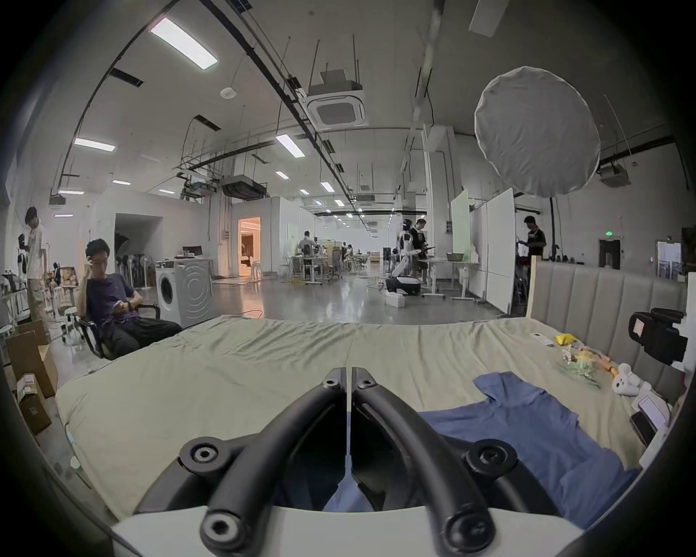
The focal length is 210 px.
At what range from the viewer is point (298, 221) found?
7.86 m

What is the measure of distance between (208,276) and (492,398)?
2973mm

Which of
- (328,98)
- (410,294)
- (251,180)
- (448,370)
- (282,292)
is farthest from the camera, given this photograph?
(251,180)

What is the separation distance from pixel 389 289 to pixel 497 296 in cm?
206.9

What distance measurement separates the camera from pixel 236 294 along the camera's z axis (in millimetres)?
4400

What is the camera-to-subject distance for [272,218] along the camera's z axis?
22.861 feet

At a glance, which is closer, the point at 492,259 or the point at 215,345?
the point at 215,345

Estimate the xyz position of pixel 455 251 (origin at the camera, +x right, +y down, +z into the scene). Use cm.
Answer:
(236.5, -61.4, 413.2)

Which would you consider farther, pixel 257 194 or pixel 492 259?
pixel 257 194

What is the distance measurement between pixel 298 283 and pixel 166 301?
402.7cm

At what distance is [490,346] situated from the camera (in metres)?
0.69

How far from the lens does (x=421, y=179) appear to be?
21.565 ft

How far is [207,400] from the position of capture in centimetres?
40.5

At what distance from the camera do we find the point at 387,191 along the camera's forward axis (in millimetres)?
7724

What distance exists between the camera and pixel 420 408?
16.63 inches

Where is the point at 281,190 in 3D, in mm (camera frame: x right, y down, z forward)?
(-2675, -3525, 7484)

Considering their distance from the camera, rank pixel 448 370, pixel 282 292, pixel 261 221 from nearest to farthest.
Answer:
pixel 448 370
pixel 282 292
pixel 261 221

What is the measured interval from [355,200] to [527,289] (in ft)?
21.40

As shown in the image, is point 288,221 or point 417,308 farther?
point 288,221

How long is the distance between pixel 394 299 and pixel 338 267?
365.3cm

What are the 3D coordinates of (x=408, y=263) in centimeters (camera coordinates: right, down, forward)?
(123.7, -32.6, 411.0)

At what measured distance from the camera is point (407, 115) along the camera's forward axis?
454.4cm

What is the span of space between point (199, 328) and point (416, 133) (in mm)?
7320
